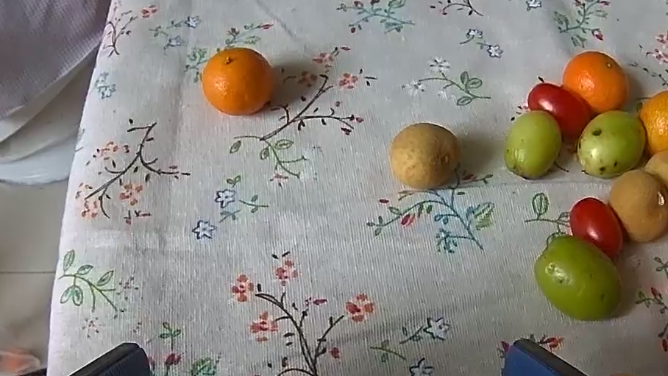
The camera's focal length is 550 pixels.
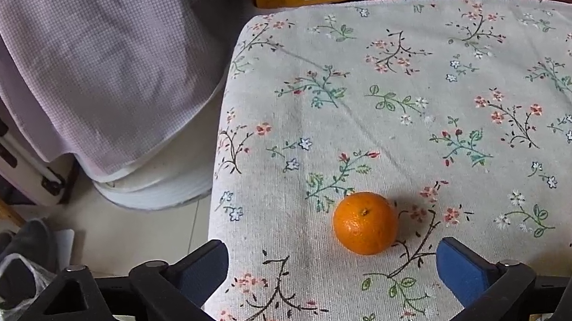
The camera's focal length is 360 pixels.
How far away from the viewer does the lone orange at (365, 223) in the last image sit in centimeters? Roughly 17.5 centimeters from the viewpoint.
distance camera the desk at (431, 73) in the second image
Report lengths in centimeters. Around 27.6 centimeters.
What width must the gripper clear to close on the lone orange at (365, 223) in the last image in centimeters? It measures about 3.4 centimeters.
